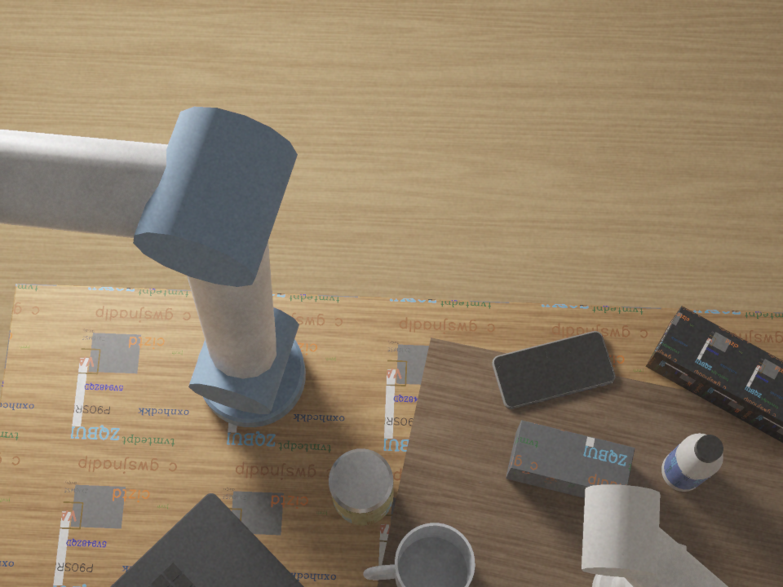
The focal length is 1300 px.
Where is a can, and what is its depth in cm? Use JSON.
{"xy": [361, 487], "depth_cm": 148.4}
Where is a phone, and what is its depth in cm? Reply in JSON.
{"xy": [553, 370], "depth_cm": 162.8}
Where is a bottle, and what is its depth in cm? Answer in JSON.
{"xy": [692, 461], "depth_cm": 148.0}
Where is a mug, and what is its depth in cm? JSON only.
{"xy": [430, 559], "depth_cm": 156.1}
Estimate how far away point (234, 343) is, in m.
1.335
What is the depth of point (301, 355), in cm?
161.2
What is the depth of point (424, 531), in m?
1.508
